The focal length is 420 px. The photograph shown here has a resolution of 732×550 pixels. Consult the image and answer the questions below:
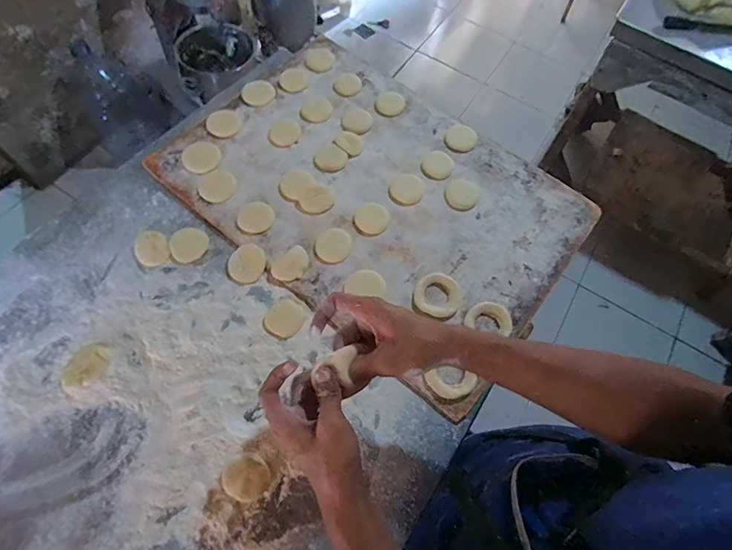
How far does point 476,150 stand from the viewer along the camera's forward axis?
26.97 inches

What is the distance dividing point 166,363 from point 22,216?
5.094ft

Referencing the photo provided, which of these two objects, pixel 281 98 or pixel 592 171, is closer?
pixel 281 98

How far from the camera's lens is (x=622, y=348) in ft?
5.238

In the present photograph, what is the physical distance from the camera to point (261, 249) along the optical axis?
595 millimetres

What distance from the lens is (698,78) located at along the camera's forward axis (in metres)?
1.096

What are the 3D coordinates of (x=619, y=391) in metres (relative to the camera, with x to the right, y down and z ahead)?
(0.228, 0.105, 0.369)

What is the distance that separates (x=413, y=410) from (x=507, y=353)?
180 millimetres

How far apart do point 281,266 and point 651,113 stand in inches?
74.67

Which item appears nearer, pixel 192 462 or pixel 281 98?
pixel 192 462

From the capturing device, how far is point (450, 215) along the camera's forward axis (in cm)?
63.5

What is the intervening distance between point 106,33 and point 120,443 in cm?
184.1

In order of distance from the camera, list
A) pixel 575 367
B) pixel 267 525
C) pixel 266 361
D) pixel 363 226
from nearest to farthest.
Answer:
pixel 575 367
pixel 267 525
pixel 266 361
pixel 363 226

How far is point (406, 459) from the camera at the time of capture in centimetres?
49.7

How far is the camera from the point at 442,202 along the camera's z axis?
64.2 cm

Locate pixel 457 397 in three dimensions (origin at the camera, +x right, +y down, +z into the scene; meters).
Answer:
(0.115, 0.153, 0.520)

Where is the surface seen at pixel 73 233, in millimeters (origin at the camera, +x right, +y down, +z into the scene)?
(-410, -59, 600)

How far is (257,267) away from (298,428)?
0.275 meters

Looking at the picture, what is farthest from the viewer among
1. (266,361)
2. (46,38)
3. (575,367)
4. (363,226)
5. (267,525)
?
(46,38)

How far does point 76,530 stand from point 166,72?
5.874 feet

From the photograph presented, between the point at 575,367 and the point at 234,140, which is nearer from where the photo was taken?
the point at 575,367

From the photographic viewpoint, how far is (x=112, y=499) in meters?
0.467

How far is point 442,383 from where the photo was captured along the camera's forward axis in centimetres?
52.3
